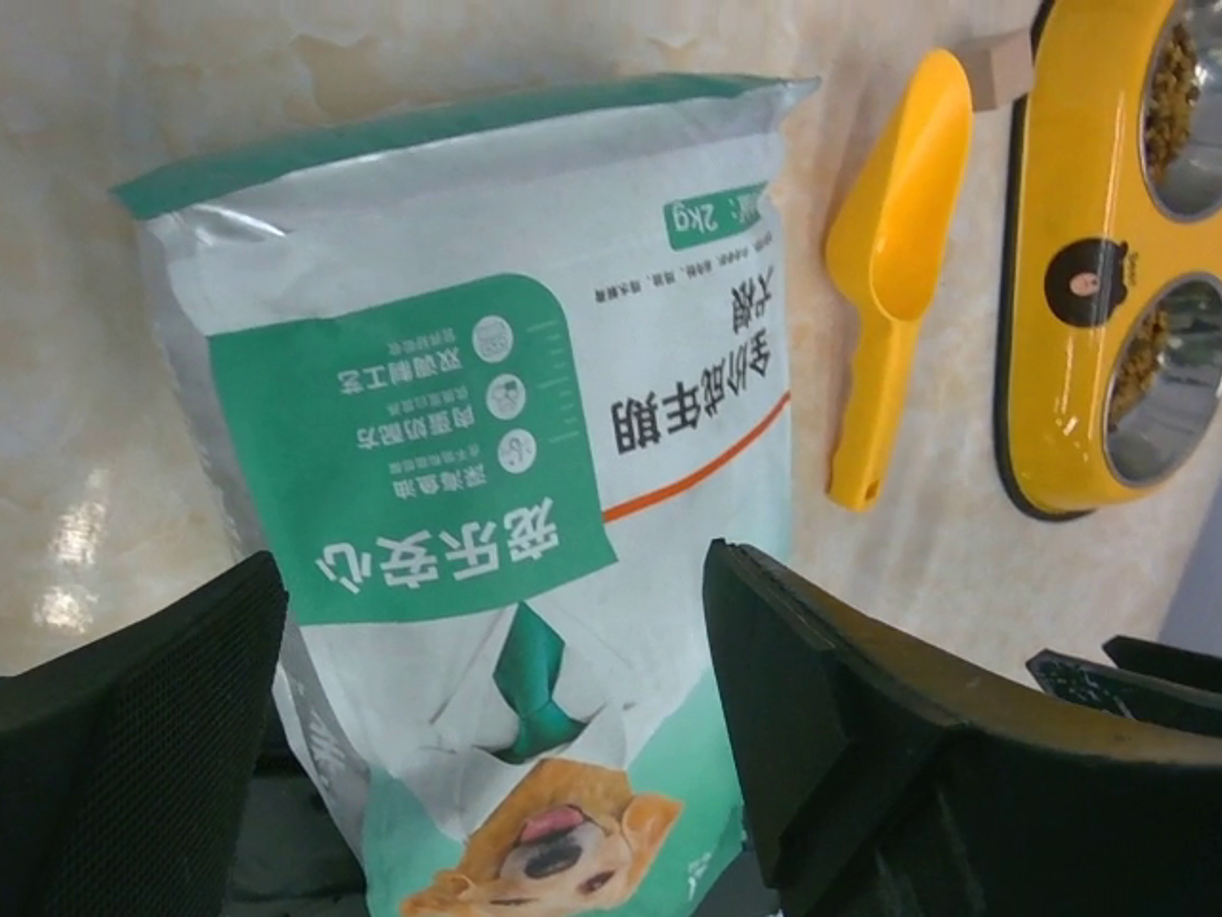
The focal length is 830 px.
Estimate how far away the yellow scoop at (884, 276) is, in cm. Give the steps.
Actual span ≈ 5.6 cm
Opposite edges: (827, 262), (934, 289)
Apparent span = √((934 − 827)² + (289 − 262)²) = 110 px
Depth = focal length × actual span / apparent span = 830 × 5.6 / 110 = 42.3 cm
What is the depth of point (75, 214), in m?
0.274
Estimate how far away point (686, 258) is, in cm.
24.4
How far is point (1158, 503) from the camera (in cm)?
64.8
